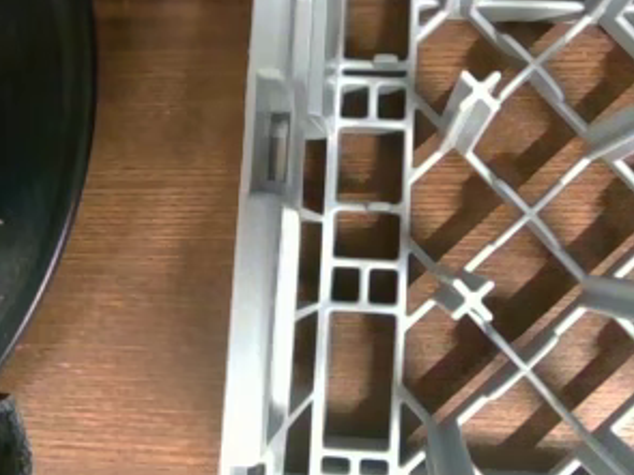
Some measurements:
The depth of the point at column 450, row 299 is 24.9 centimetres.
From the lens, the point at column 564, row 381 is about 26.3 centimetres away.
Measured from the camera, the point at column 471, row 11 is 25.2 centimetres away.
